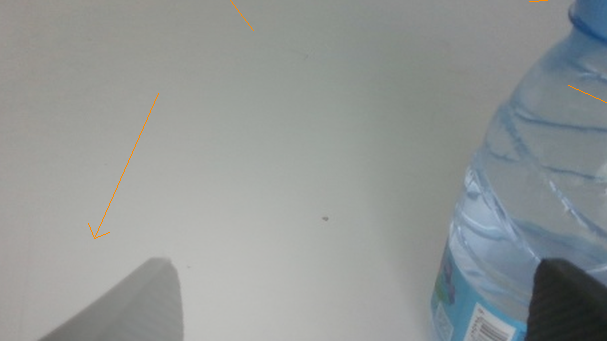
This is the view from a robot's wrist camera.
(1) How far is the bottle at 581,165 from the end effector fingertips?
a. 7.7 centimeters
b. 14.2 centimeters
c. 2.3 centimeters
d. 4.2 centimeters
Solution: a. 7.7 centimeters
